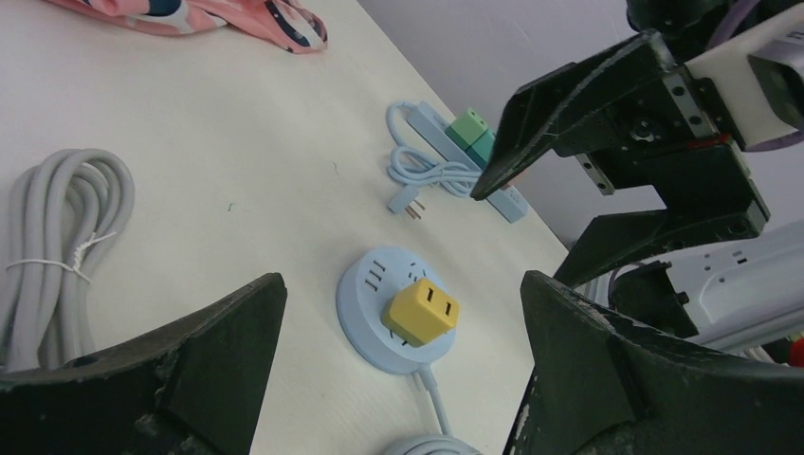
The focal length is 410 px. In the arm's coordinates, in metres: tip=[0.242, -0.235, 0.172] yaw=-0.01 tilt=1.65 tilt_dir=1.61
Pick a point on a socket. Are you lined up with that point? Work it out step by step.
Socket: pixel (370, 295)
Spot straight below the gripper: (243, 417)
Gap right in the picture: about 0.064 m
Gap up in the picture: about 0.099 m
Picture right, in the arm's axes = (cos(yaw), sin(yaw)) = (cos(-0.01), sin(-0.01)) = (1.000, -0.010)
Picture up, in the arm's axes = (-sin(yaw), cos(yaw)) = (0.010, 1.000)
Move = gap right * picture right + gap up * picture up = 0.064 * (1.000, -0.010) + 0.099 * (0.010, 1.000) = (0.065, 0.098) m
New position = tip + move = (0.242, -0.235) + (0.065, 0.098) = (0.307, -0.137) m
Length of the move = sqrt(0.065^2 + 0.098^2) = 0.118 m
Lined up (within 0.02 m)? 0.118 >= 0.02, so no
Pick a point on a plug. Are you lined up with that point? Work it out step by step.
Plug: pixel (420, 314)
Spot straight below the gripper: (243, 417)
Gap right in the picture: about 0.087 m
Gap up in the picture: about 0.072 m
Picture right, in the arm's axes = (cos(yaw), sin(yaw)) = (cos(-0.01), sin(-0.01)) = (1.000, -0.010)
Picture up, in the arm's axes = (-sin(yaw), cos(yaw)) = (0.010, 1.000)
Move = gap right * picture right + gap up * picture up = 0.087 * (1.000, -0.010) + 0.072 * (0.010, 1.000) = (0.088, 0.071) m
New position = tip + move = (0.242, -0.235) + (0.088, 0.071) = (0.330, -0.164) m
Length of the move = sqrt(0.088^2 + 0.071^2) = 0.113 m
Lined up (within 0.02 m)? 0.113 >= 0.02, so no
